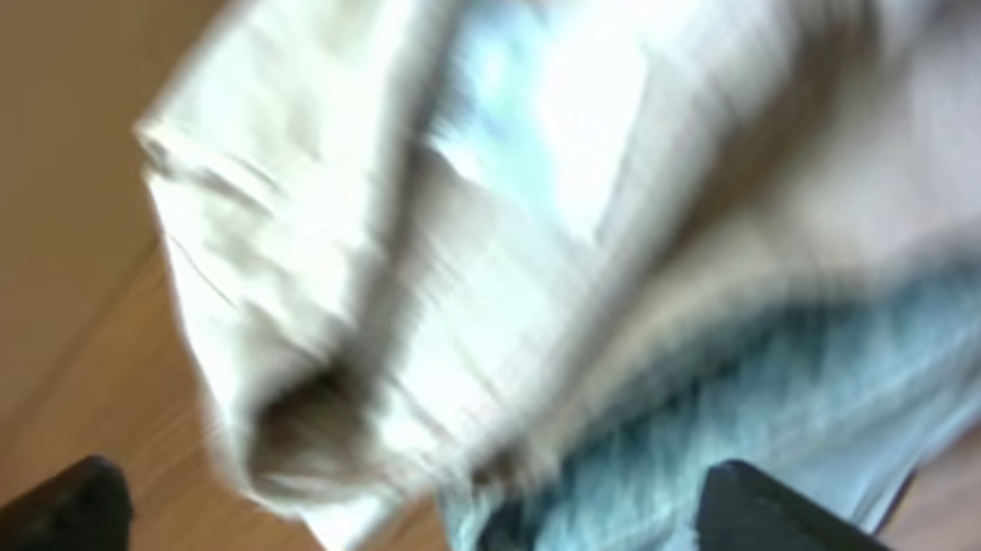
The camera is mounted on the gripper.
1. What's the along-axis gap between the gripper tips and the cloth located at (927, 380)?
92 millimeters more.
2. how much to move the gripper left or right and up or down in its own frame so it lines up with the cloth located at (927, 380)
Move the gripper 140 millimeters right and 49 millimeters down.
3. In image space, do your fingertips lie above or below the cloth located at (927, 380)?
The fingertips appear below the cloth located at (927, 380) in the frame.
